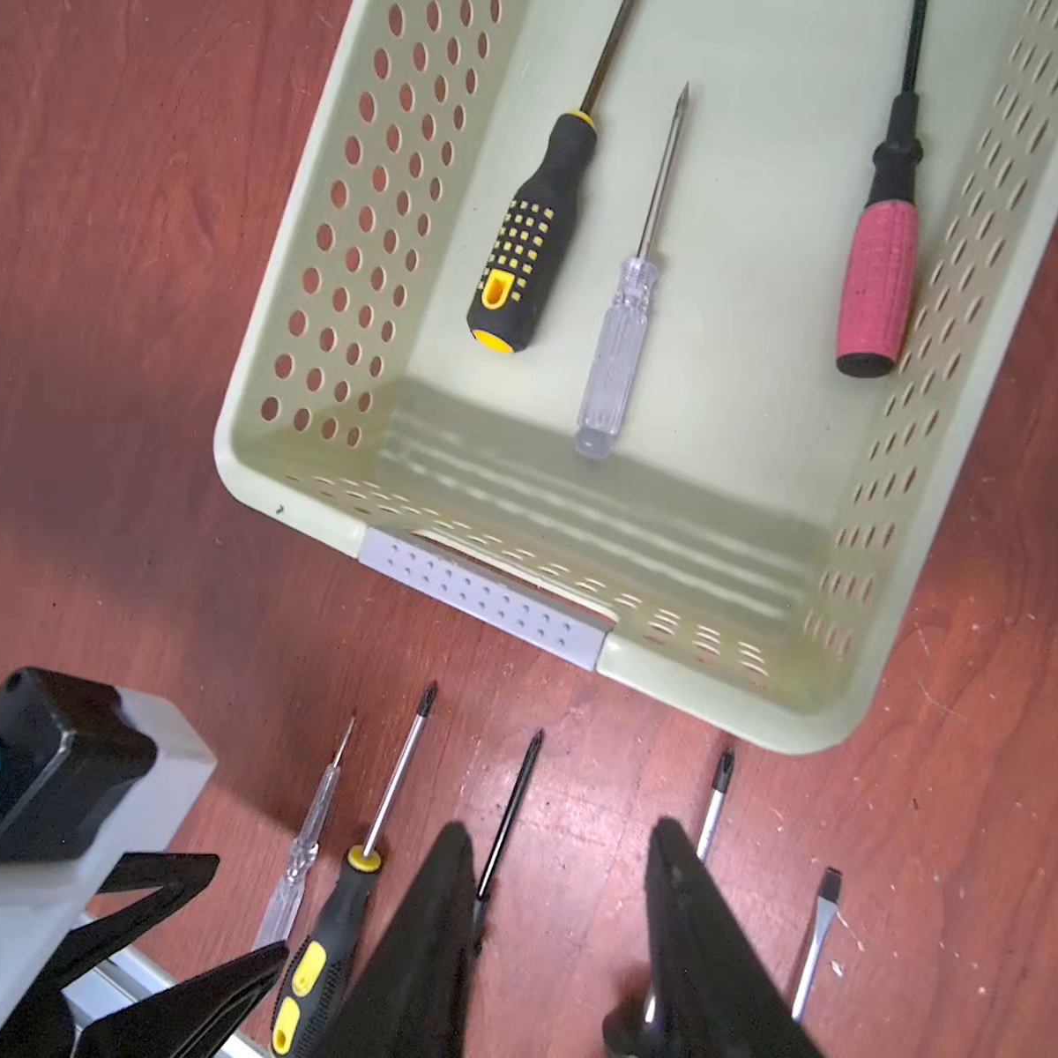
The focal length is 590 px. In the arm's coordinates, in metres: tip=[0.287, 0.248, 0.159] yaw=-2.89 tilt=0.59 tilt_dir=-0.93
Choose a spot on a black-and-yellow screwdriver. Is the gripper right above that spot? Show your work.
Black-and-yellow screwdriver: pixel (532, 244)
Spot straight below the gripper: (665, 689)
Gap right in the picture ~ -0.049 m
Gap up in the picture ~ 0.164 m
Picture right, in the arm's axes = (cos(yaw), sin(yaw)) = (cos(-2.89), sin(-2.89)) = (-0.969, -0.249)
Picture up, in the arm's axes = (-sin(yaw), cos(yaw)) = (0.249, -0.969)
Move = gap right * picture right + gap up * picture up = -0.049 * (-0.969, -0.249) + 0.164 * (0.249, -0.969) = (0.088, -0.147) m
Target = tip + move = (0.287, 0.248) + (0.088, -0.147) = (0.375, 0.101) m
Length of the move = sqrt(0.088**2 + (-0.147)**2) = 0.171 m
Lined up (within 0.02 m)? 0.171 >= 0.02, so no
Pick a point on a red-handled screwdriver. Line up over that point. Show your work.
Red-handled screwdriver: pixel (884, 244)
Spot straight below the gripper: (665, 689)
Gap right in the picture ~ 0.079 m
Gap up in the picture ~ 0.151 m
Picture right, in the arm's axes = (cos(yaw), sin(yaw)) = (cos(-2.89), sin(-2.89)) = (-0.969, -0.249)
Picture up, in the arm's axes = (-sin(yaw), cos(yaw)) = (0.249, -0.969)
Move = gap right * picture right + gap up * picture up = 0.079 * (-0.969, -0.249) + 0.151 * (0.249, -0.969) = (-0.039, -0.166) m
Target = tip + move = (0.287, 0.248) + (-0.039, -0.166) = (0.248, 0.082) m
Length of the move = sqrt((-0.039)**2 + (-0.166)**2) = 0.171 m
Lined up before moving (within 0.02 m)? 0.171 >= 0.02, so no
